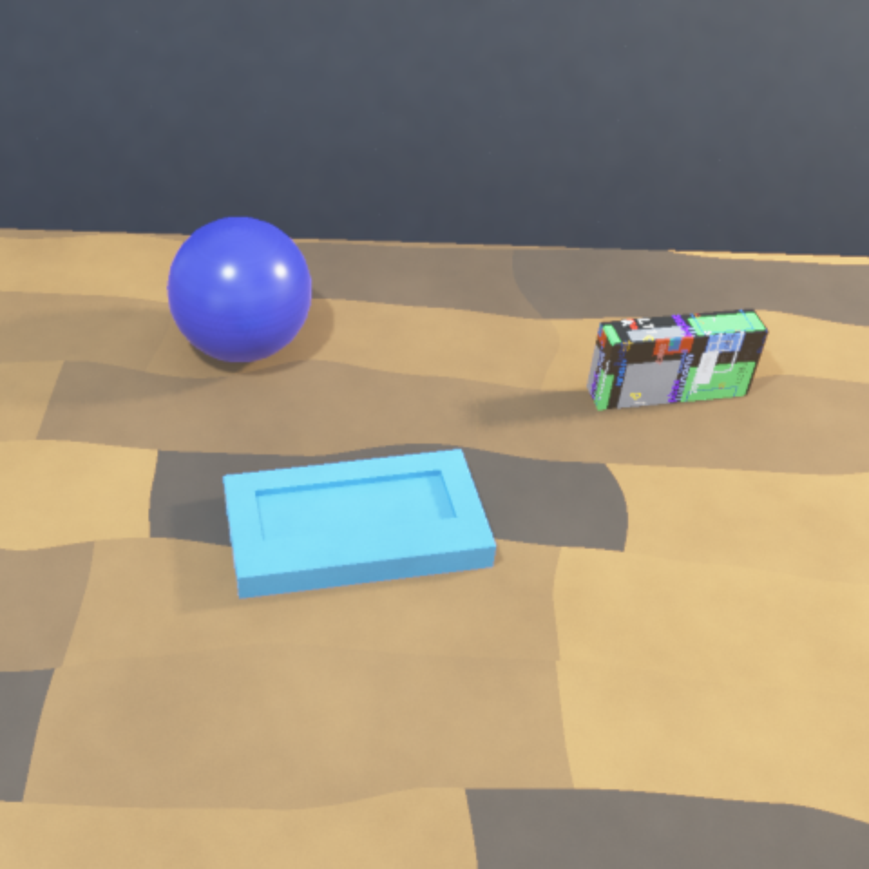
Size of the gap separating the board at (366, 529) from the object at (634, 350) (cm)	7.7 centimetres
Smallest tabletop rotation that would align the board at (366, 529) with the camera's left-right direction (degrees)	13°
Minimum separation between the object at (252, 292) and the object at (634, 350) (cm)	13.1 centimetres
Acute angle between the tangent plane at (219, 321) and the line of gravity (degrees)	10°
